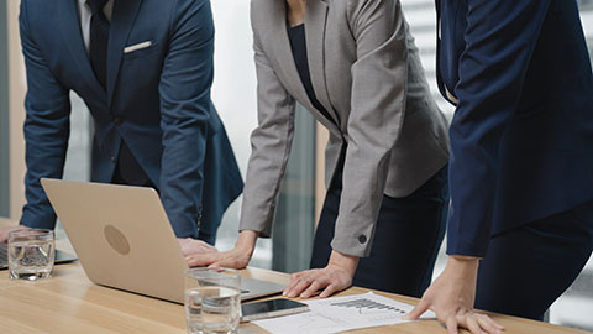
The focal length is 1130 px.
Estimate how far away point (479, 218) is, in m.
1.61
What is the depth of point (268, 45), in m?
2.08
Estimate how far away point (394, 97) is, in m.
1.93
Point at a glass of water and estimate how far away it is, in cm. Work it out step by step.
Pixel: (31, 254)
Edge pixels: (22, 278), (40, 229)
Size in the image = √((40 − 22)² + (278 − 229)²) = 52 px
Real size ≈ 8.6 cm
Depth = focal length × real size ÷ size in the image = 1130 × 8.6 ÷ 52 = 186.9 cm
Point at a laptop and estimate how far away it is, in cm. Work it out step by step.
Pixel: (127, 240)
Edge pixels: (41, 183), (278, 292)
Size in the image = √((278 − 41)² + (292 − 183)²) = 261 px
Real size ≈ 39.6 cm
Depth = focal length × real size ÷ size in the image = 1130 × 39.6 ÷ 261 = 171.4 cm
